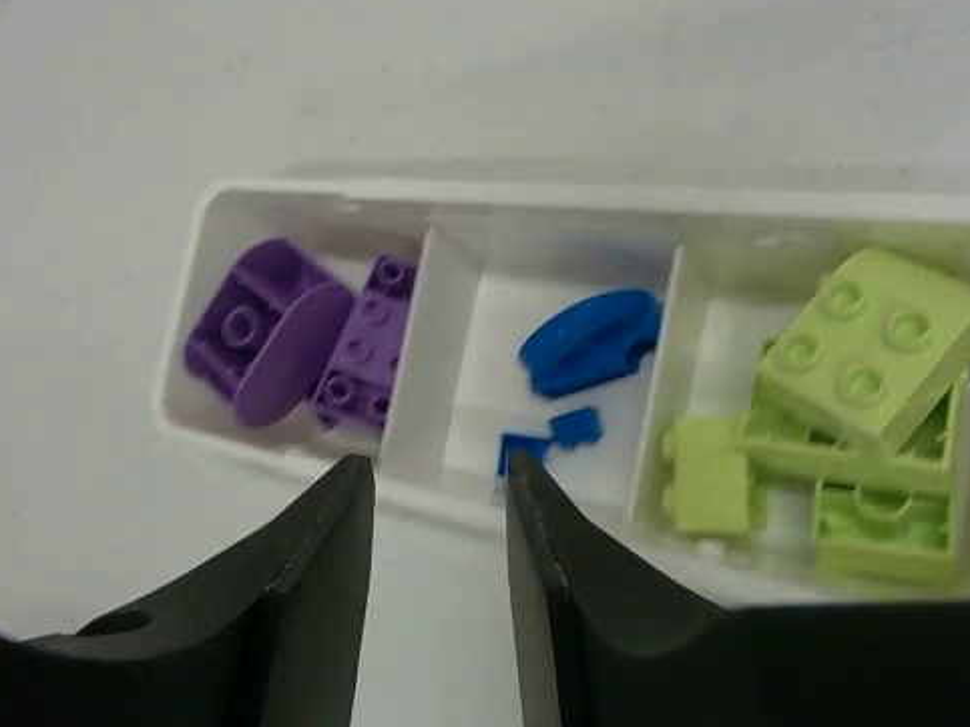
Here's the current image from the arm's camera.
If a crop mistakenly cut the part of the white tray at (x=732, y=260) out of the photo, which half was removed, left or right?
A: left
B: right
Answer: B
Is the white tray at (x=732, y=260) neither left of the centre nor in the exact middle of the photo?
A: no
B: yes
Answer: B
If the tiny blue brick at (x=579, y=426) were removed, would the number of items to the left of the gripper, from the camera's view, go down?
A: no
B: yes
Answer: A
